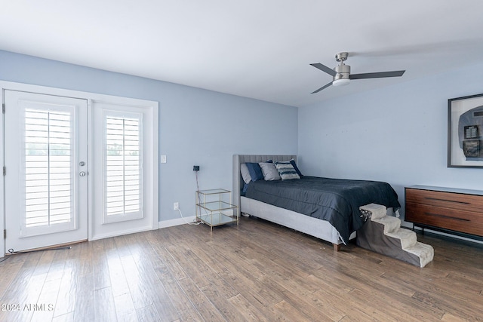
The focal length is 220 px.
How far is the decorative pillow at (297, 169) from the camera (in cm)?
486.1
